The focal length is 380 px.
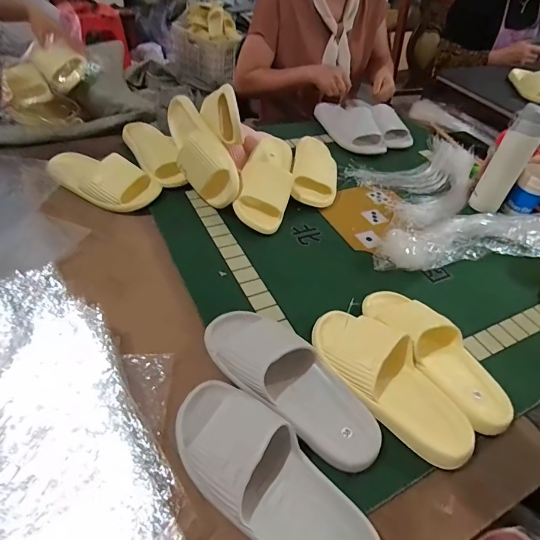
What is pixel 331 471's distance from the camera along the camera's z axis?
1.407 ft

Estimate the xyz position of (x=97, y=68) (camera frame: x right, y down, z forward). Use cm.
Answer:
(-41.5, -48.5, 92.2)

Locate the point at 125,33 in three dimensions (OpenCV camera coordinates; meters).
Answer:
(-0.882, -1.441, 2.327)

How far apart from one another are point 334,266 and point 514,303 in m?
0.318

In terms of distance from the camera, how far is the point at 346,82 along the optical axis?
1.087 m

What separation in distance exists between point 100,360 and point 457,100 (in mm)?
1302

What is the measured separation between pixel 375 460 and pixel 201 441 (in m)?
0.200

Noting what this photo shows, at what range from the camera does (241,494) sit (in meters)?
0.383

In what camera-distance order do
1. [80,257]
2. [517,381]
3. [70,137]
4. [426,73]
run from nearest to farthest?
[517,381], [80,257], [70,137], [426,73]

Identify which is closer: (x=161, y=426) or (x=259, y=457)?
(x=259, y=457)

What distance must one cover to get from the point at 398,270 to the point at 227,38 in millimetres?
2298

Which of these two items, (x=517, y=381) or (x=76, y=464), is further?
(x=517, y=381)

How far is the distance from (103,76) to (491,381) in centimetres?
104.7

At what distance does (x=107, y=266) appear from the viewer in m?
0.636

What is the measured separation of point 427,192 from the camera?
2.946 ft

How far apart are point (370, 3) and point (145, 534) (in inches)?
53.96

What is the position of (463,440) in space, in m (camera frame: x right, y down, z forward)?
(0.232, 0.205, 0.459)

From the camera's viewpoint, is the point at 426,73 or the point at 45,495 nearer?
the point at 45,495

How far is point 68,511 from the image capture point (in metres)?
0.366

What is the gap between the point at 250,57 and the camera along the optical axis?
3.647ft

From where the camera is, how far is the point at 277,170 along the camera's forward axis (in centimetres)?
77.5

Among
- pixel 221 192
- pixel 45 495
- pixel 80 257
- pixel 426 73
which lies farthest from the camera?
pixel 426 73

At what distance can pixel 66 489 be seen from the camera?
1.240ft
